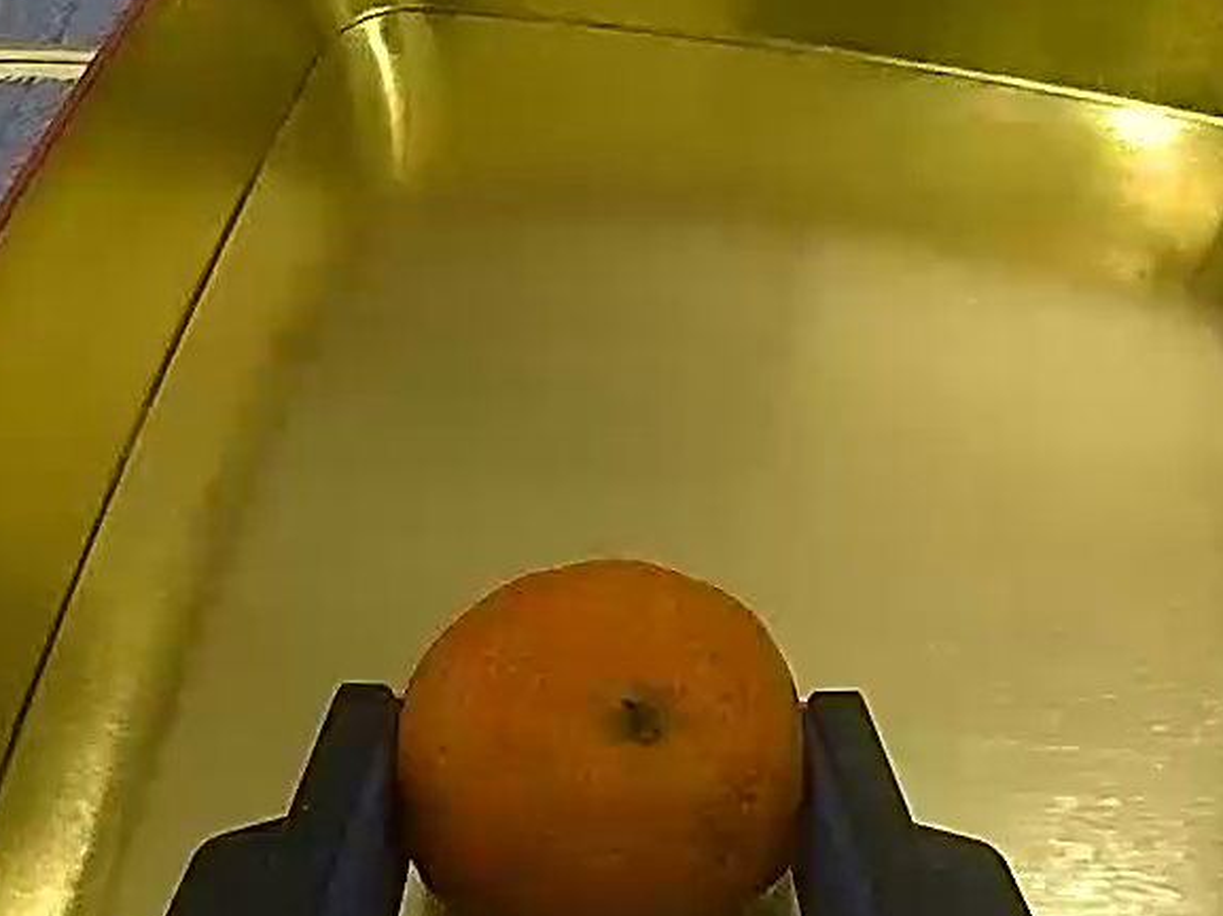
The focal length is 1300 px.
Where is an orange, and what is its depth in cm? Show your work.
Pixel: (605, 724)
Edge pixels: (446, 630), (754, 896)
Size in pixels = √((754 − 446)² + (896 − 630)²) = 407 px
Physical size ≈ 3.6 cm
Distance = focal length × physical size ÷ size in pixels = 1300 × 3.6 ÷ 407 = 11.5 cm
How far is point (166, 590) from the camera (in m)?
0.160
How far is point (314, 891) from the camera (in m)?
0.085
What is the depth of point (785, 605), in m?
0.157
